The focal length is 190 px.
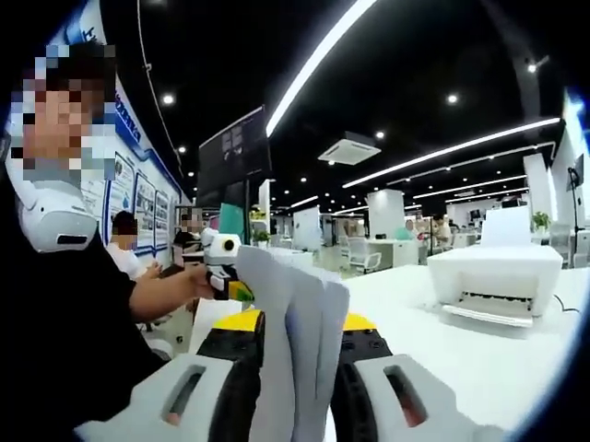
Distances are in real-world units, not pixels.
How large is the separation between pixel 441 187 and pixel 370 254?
168.60 inches

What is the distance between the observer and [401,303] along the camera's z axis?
49.9cm

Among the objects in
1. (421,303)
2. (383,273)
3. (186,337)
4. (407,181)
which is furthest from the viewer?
(407,181)

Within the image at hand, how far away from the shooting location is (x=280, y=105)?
209.3cm

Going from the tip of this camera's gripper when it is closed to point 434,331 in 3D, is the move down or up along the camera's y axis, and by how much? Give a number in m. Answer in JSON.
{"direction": "down", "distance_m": 0.179}

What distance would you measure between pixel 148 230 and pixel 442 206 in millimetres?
5307

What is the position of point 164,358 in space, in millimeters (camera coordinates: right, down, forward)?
(-359, 374, 350)

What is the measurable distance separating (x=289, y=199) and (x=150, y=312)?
514.6 cm

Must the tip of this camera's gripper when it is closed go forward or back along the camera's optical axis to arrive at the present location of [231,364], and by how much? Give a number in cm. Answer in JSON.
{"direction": "back", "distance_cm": 7.5}

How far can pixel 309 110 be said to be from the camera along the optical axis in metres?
2.690

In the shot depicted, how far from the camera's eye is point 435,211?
3058mm

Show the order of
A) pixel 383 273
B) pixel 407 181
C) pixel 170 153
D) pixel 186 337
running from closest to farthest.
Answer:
pixel 383 273, pixel 186 337, pixel 170 153, pixel 407 181

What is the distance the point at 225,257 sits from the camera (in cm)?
34.6

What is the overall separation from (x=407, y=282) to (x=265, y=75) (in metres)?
2.604

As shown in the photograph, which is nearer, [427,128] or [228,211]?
[228,211]

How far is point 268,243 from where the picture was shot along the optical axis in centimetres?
359.7

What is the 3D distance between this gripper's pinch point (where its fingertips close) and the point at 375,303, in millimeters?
520

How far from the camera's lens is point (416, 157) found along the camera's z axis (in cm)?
366.7

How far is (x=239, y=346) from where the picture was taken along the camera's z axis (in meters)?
0.066

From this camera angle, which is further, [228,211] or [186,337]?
[186,337]

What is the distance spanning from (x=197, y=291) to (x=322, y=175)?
17.054 feet

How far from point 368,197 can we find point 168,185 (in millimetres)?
5298

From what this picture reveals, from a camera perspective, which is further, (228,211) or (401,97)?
(401,97)

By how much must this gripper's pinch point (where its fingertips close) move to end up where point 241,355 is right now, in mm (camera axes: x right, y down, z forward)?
(-31, -5, -68)

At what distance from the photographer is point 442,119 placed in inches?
92.47

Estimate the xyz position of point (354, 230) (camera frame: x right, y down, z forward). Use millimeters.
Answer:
(1697, 180, 5280)

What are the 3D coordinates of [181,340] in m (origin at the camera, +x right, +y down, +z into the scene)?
(-1.068, 1.101, 1.371)
